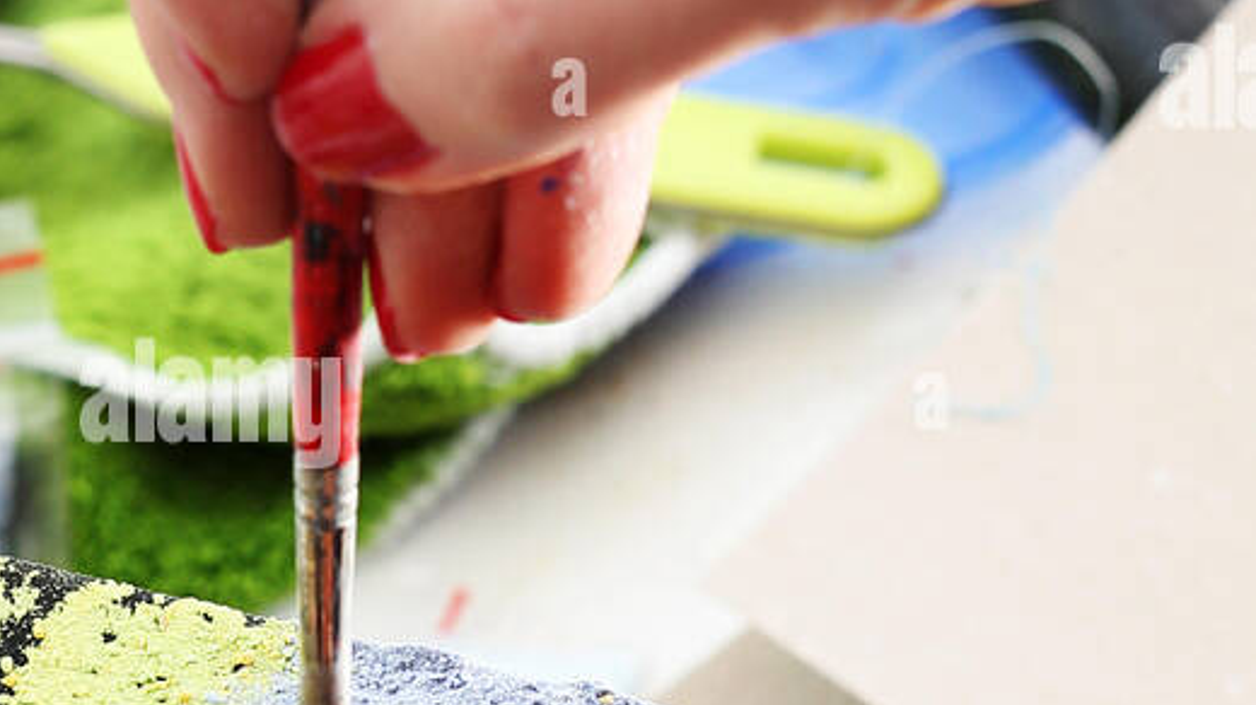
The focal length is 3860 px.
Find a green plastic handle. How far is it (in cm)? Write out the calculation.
Position in the image: (689, 153)
Edges: (44, 44), (938, 191)
Size in pixels = √((938 − 44)² + (191 − 44)²) = 906 px
Actual size ≈ 12.6 cm
Depth = focal length × actual size / size in pixels = 3860 × 12.6 / 906 = 53.7 cm
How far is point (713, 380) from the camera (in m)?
0.545
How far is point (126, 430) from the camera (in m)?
0.523
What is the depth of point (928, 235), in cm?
55.3
